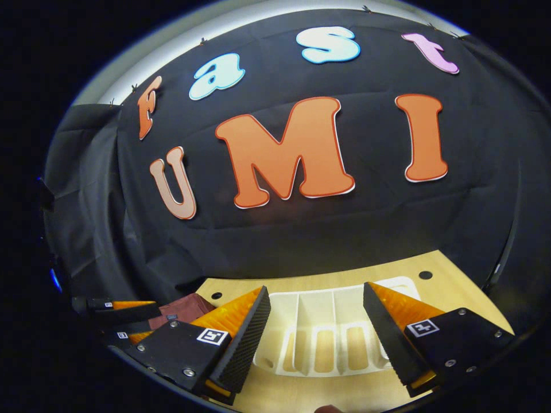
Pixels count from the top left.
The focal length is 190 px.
How far away does the point at (x=183, y=125) sit from the point where this was shot? [inches]

20.9 inches

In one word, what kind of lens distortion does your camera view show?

Fisheye

What is the distance between the camera and the point at (x=202, y=144)? [inches]

21.1 inches

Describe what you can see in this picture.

Two black and orange gripper fingers are open over a pale slotted tray on a light wooden table, in front of a black cloth backdrop with colourful letters spelling "Fast UMI".

Tell which is farther away: the spot located at (x=329, y=332) or the spot located at (x=186, y=310).

The spot located at (x=186, y=310)

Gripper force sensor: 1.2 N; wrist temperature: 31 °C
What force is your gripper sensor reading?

1.2 N

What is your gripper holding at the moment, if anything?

Nothing, it's empty.

